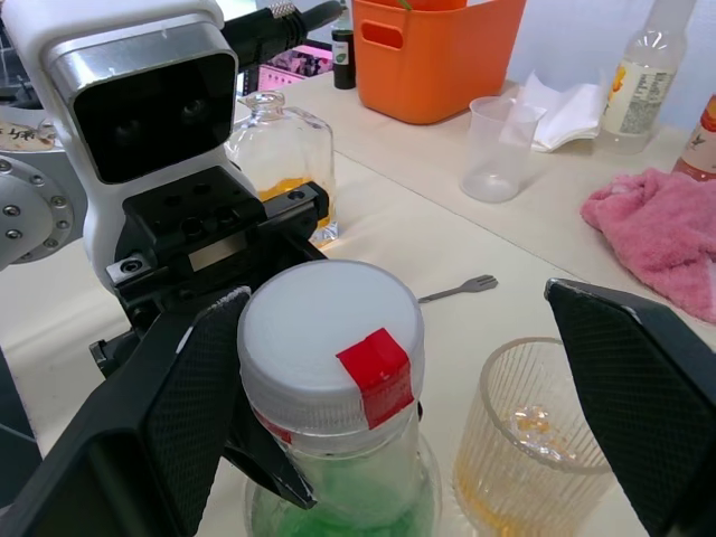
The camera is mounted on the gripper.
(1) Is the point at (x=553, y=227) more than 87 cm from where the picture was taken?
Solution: no
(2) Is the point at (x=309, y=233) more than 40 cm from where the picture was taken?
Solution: no
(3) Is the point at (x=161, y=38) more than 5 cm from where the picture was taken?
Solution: yes
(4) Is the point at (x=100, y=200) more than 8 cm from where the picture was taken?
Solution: yes
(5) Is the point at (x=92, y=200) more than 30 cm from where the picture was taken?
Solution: no
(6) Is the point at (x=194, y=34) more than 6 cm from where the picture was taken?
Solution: yes
